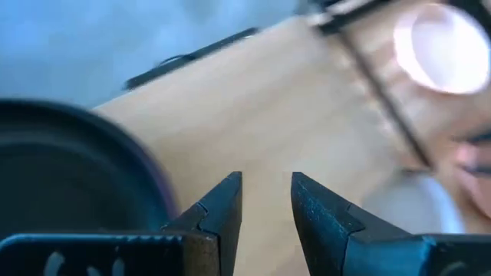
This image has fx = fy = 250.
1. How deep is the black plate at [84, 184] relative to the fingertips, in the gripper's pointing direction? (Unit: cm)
5 centimeters
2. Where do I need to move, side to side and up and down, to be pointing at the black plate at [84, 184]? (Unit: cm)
Left 12 centimeters / down 3 centimeters
